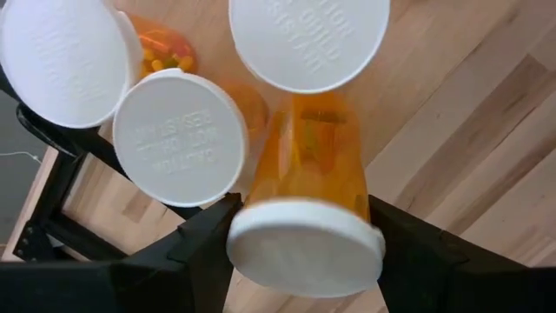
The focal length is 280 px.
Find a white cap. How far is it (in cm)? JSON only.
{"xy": [306, 249], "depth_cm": 7.8}
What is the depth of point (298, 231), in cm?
7.4
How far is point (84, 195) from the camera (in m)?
0.357
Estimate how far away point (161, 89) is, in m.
0.096
